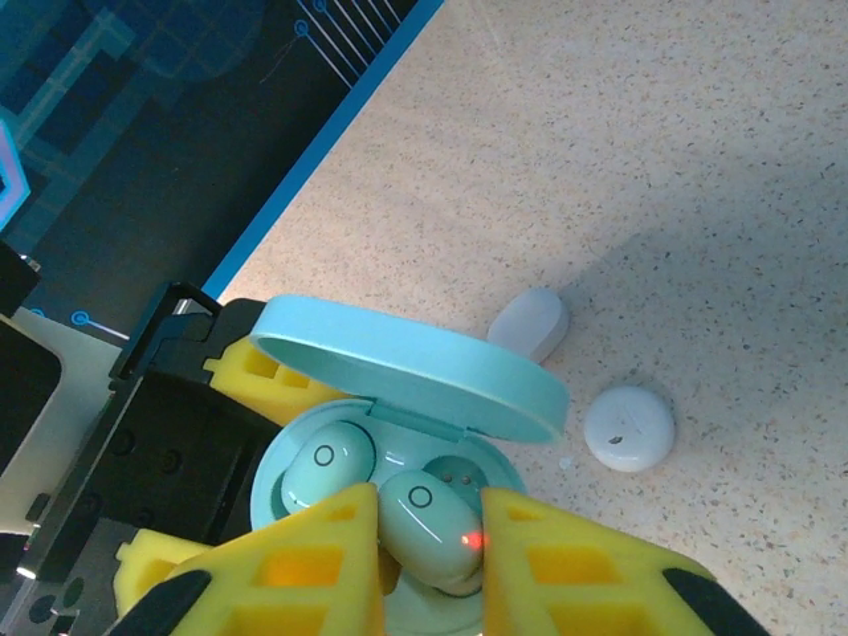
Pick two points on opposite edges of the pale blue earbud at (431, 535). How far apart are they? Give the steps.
True size ≈ 1.4 cm
Edges: (401, 565), (464, 503)
Size in the image = √((464 − 401)² + (565 − 503)²) = 88 px
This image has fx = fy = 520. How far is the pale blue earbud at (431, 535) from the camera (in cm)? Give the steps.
Depth = focal length × true size / size in the image = 520 × 1.4 / 88 = 8.3 cm
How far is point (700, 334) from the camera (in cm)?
31.1
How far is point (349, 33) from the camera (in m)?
0.655
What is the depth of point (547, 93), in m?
0.471
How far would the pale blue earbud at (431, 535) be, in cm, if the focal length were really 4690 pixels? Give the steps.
Depth = focal length × true size / size in the image = 4690 × 1.4 / 88 = 74.6 cm
